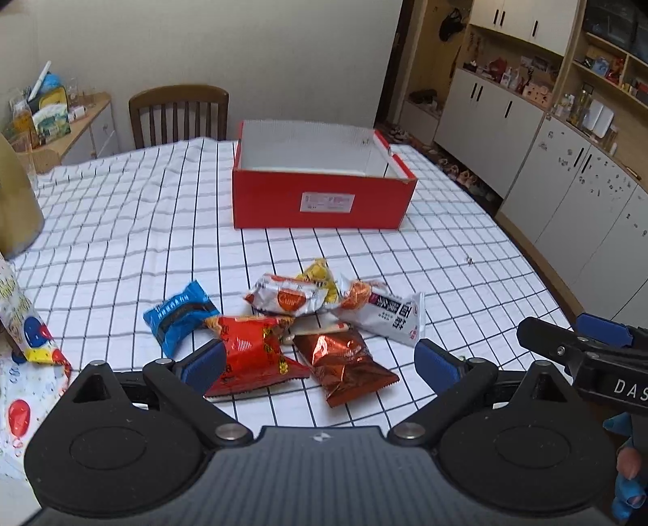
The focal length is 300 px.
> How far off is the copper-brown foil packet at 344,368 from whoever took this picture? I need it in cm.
26.8 centimetres
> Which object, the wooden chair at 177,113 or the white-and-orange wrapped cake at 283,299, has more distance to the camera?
The wooden chair
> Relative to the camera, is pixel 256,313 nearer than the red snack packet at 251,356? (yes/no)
No
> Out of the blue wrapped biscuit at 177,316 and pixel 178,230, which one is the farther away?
Pixel 178,230
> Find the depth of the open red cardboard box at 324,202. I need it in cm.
44.2 centimetres
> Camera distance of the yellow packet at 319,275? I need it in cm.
37.4 centimetres
